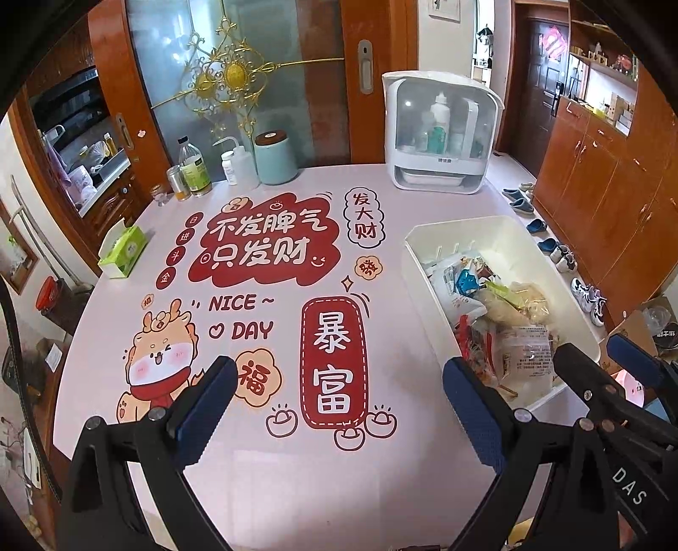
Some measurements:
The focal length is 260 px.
Need the closer of the pink table seen at (263, 475) and the surface at (301, 115) to the camera. -> the pink table seen at (263, 475)
How far is the surface at (479, 112) from where the picture was taken (metres)? -> 0.400 metres
For this image, is the surface at (511, 275) less than 0.2 metres away from the camera? -> nope
For the surface at (267, 276) and the surface at (347, 480), which is farther from the camera? -> the surface at (267, 276)
Check whether the distance from the camera to the surface at (422, 121) exceeds 0.2 metres. -> yep
